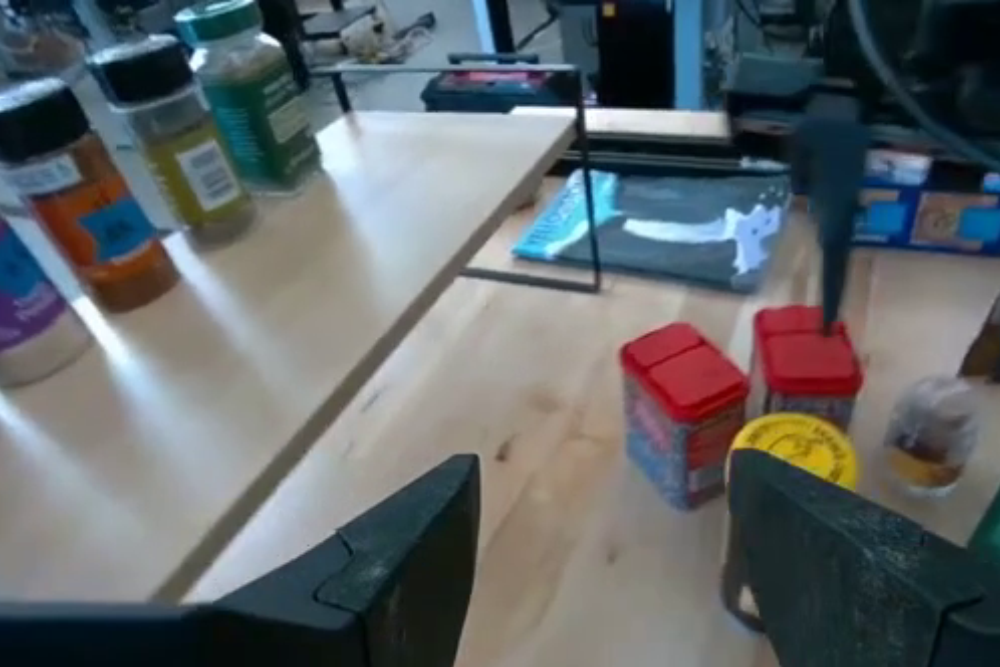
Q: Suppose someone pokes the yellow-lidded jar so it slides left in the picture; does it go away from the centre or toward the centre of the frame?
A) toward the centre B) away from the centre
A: A
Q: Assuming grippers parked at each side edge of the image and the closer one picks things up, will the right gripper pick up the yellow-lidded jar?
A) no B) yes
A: B
